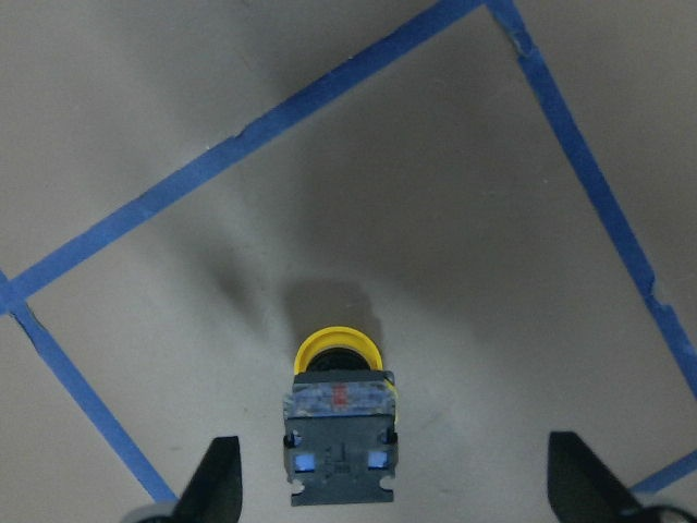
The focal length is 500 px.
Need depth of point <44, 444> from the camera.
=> That's 22.8 cm.
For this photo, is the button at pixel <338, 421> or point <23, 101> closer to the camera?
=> Looks like the button at pixel <338, 421>.
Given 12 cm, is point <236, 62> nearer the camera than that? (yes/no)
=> no
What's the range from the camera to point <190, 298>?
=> It's 22.0 cm away.
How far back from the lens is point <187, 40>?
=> The depth is 20.2 cm.
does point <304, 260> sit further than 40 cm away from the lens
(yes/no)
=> no
